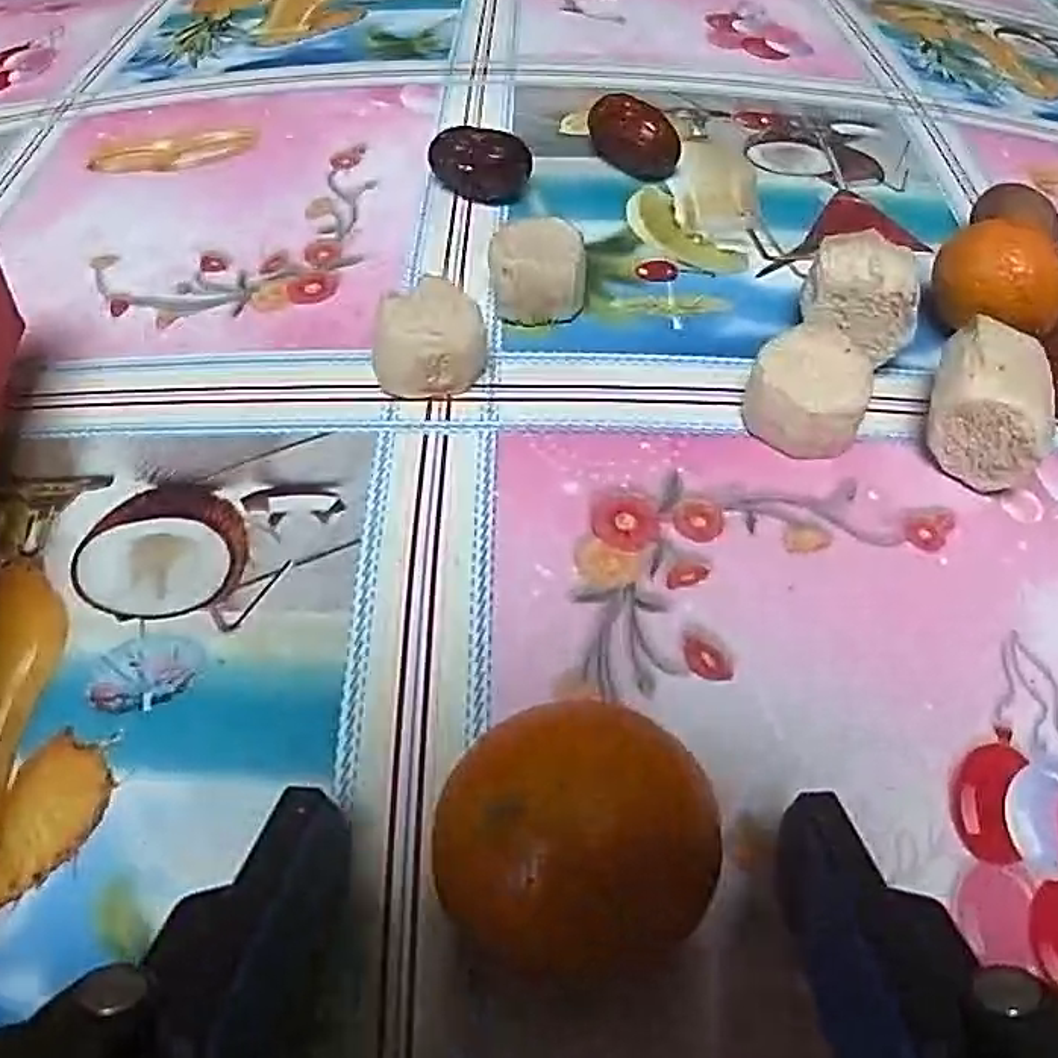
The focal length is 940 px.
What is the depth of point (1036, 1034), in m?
0.07
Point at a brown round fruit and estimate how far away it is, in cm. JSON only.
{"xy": [1013, 200], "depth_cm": 20.5}
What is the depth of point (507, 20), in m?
0.30
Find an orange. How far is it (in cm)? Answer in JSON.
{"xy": [575, 837], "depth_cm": 9.8}
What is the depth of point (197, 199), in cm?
22.2
